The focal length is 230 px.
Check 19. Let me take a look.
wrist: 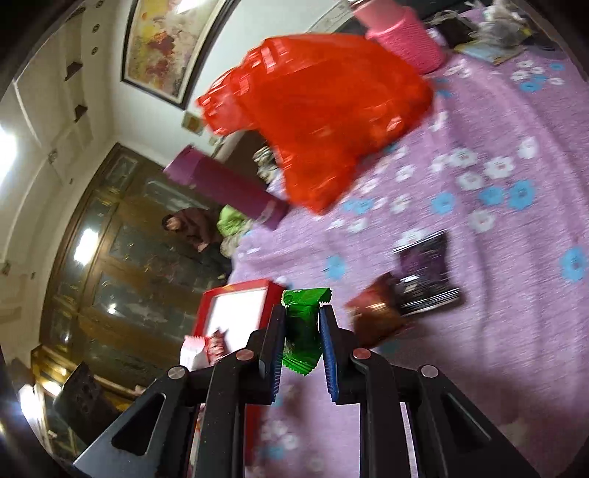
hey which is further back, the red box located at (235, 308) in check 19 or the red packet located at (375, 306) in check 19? The red box
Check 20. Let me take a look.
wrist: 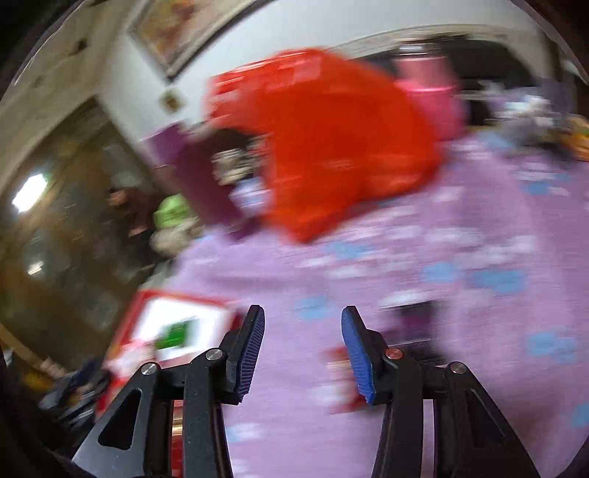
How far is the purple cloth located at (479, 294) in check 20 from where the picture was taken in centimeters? 14.3 cm
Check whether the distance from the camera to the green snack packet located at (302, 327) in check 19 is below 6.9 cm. No
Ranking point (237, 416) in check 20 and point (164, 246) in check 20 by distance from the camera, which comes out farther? Point (164, 246) in check 20
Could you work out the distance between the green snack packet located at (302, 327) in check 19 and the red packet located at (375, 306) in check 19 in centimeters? 4.8 cm
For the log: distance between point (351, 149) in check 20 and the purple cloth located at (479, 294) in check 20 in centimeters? 19.5 cm
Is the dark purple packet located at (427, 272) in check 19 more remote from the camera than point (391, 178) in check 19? No
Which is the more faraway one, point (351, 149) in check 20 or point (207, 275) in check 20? Point (207, 275) in check 20
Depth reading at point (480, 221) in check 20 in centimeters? 17.6 cm
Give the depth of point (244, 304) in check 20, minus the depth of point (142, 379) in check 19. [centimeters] -189.1 cm
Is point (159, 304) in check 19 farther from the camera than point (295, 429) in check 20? Yes
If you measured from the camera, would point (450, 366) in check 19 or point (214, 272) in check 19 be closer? Point (450, 366) in check 19
